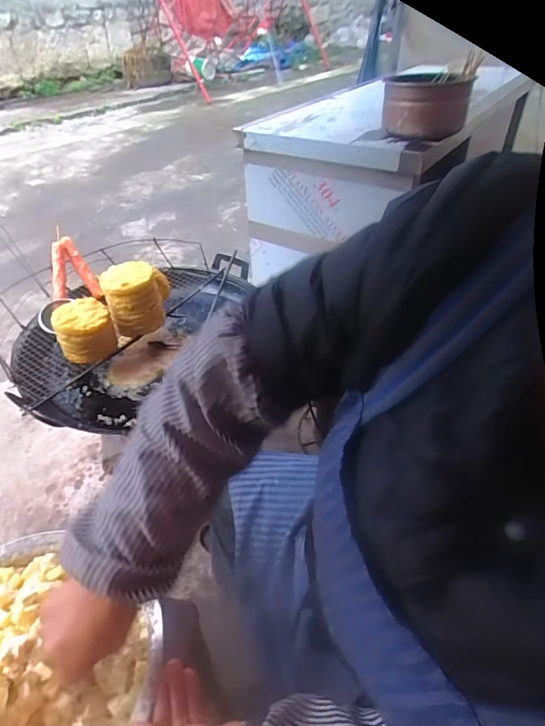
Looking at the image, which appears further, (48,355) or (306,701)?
(48,355)

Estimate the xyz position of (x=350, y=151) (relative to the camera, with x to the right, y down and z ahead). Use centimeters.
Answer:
(23.5, -63.9, 131.1)

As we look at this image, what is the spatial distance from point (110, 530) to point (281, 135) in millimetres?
1368

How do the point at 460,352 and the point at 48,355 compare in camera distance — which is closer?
the point at 460,352

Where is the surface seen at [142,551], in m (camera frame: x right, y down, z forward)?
(-0.111, 0.162, 0.374)

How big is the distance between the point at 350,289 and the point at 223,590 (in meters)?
1.029

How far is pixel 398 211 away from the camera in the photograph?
26.2 centimetres

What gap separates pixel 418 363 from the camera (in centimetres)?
26.0

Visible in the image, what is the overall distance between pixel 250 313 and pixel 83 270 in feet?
2.770

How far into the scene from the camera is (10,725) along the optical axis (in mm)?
402

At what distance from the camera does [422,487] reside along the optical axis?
0.222 meters

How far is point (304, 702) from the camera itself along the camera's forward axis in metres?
0.375

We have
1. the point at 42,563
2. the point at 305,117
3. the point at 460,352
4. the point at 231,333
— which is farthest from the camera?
the point at 305,117

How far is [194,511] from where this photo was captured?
1.284ft

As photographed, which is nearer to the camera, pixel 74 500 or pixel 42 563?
pixel 42 563

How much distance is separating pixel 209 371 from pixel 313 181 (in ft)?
4.058

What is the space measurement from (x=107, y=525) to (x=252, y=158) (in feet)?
4.640

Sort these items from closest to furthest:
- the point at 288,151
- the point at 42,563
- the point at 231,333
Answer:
the point at 231,333
the point at 42,563
the point at 288,151

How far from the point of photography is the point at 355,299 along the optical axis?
27.5 cm

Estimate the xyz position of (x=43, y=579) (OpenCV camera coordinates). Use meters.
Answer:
(-0.258, 0.245, 0.491)

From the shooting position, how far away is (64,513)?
4.140ft

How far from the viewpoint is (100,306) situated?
0.891 metres

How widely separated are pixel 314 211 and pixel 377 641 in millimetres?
1394
